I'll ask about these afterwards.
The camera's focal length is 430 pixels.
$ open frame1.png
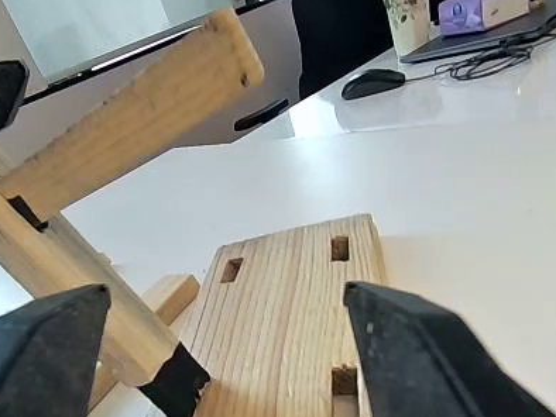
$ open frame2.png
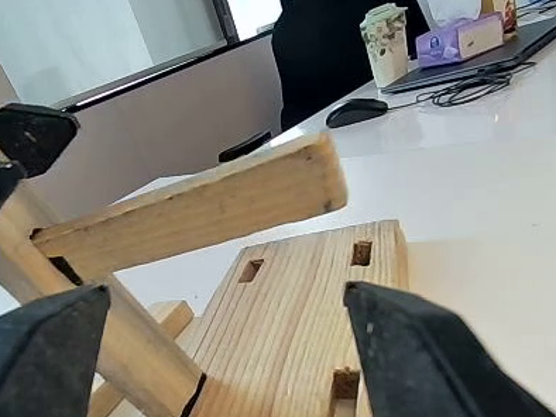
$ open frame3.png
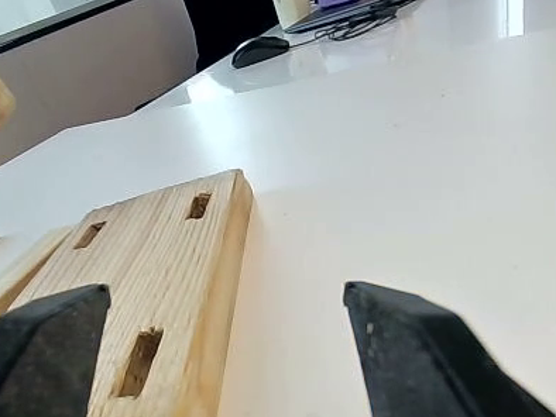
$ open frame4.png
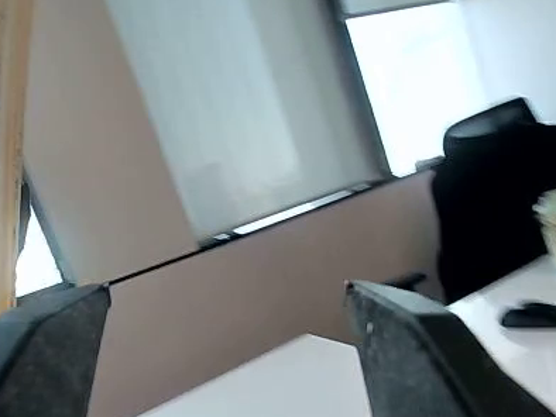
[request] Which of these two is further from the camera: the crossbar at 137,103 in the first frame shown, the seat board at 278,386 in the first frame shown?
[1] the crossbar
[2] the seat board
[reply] 2
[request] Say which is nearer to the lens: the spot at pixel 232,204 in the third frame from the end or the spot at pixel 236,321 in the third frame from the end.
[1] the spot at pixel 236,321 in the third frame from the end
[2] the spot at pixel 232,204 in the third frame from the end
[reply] 2
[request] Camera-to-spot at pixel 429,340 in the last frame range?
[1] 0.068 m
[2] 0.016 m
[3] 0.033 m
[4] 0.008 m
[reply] 1
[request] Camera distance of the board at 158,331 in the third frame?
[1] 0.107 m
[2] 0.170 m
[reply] 2
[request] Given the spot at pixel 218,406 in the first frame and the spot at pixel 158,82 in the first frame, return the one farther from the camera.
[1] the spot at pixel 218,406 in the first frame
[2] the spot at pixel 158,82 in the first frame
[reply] 1
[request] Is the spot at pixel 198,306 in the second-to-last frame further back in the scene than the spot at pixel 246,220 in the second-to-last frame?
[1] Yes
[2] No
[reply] 2
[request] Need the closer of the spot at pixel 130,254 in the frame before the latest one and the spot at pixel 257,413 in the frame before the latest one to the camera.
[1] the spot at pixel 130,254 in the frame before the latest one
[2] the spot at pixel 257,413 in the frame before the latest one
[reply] 2
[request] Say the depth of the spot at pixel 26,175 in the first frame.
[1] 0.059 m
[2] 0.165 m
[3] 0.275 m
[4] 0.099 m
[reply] 2
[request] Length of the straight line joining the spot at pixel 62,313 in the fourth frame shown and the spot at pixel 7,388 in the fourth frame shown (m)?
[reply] 0.017 m
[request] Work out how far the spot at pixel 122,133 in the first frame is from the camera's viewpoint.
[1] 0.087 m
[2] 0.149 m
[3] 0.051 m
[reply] 2
